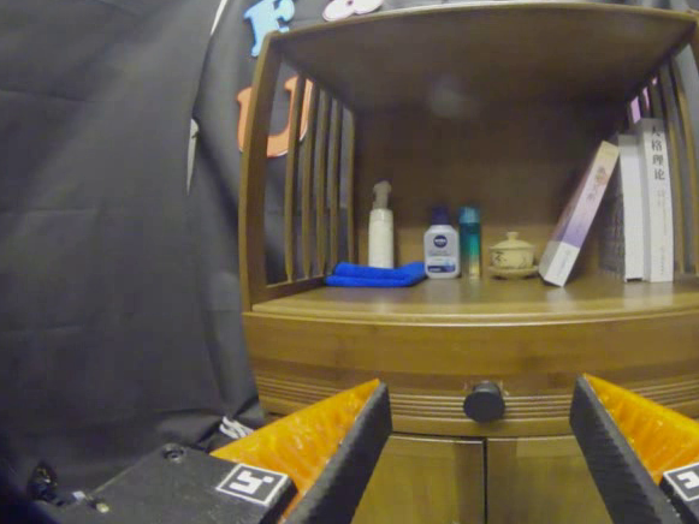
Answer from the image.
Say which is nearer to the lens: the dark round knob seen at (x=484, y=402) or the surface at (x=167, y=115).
dark round knob seen at (x=484, y=402)
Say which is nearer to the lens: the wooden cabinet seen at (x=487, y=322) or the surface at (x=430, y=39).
wooden cabinet seen at (x=487, y=322)
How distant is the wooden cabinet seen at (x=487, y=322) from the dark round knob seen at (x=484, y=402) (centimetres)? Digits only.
8.8
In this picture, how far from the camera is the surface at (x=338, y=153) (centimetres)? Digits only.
66.6
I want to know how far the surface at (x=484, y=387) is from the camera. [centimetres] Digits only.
32.6
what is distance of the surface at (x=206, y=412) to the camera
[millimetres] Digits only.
1259
